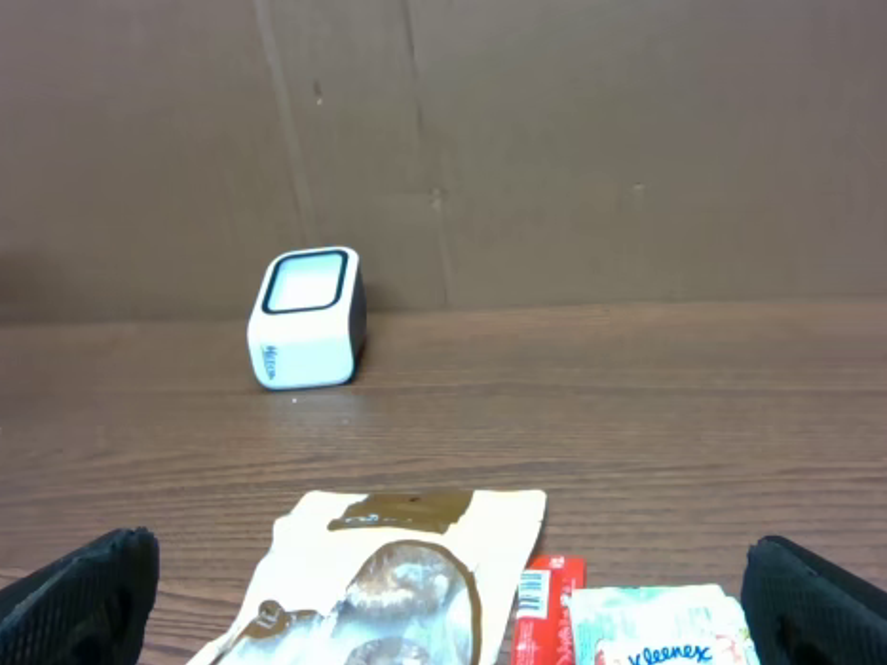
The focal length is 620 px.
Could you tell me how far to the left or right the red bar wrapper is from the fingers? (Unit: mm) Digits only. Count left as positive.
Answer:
-40
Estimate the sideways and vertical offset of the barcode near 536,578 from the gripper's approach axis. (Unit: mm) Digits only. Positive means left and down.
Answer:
[-41, 167]
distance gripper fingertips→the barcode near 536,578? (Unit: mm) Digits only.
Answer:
235
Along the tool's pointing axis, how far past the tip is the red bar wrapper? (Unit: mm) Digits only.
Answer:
116
